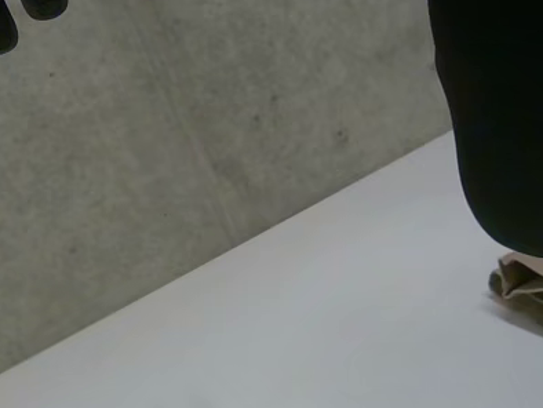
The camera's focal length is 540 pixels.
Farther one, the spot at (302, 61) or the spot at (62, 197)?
The spot at (302, 61).

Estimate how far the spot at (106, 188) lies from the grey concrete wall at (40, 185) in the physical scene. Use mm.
84 millimeters.

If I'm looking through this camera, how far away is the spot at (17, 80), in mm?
632 millimeters.

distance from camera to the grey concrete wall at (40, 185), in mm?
660 millimeters.

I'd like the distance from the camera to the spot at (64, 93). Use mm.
658 millimeters.

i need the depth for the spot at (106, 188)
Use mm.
696 millimeters.

